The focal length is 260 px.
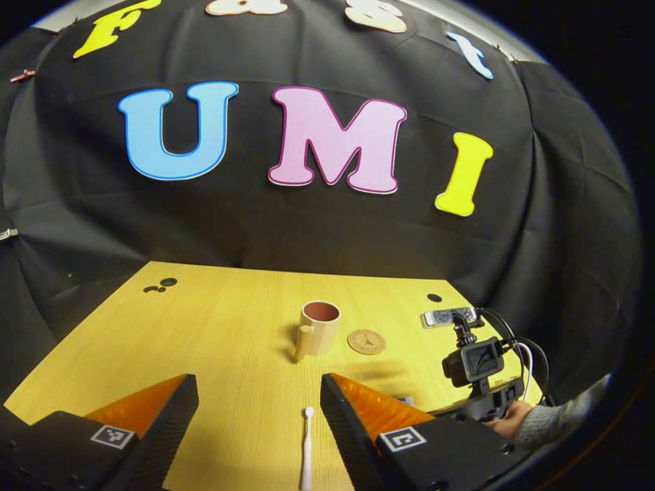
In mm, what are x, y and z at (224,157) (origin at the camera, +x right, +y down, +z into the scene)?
(-249, -263, 578)

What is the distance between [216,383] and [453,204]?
0.832m

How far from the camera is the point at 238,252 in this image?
72.3 centimetres

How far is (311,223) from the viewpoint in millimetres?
715

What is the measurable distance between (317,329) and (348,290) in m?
0.318

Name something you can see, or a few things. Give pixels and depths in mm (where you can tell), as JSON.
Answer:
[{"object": "grey sleeve", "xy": [556, 417]}, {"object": "toothbrush", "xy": [306, 447], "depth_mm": 259}]

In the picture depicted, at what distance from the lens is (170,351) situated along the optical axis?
390mm

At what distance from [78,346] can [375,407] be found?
59.6cm

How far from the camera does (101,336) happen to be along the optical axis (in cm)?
35.6

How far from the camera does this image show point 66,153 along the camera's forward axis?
0.401 metres

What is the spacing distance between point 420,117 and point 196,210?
71.4 centimetres

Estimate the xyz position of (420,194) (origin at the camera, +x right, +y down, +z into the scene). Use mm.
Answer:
(290, -175, 724)

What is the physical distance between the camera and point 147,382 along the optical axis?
0.975ft

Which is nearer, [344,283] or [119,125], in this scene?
[119,125]

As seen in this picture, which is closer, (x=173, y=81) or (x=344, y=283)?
(x=173, y=81)

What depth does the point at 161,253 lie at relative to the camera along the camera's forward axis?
66.8cm

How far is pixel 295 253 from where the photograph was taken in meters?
0.758

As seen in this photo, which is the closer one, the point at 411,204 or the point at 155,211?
the point at 155,211
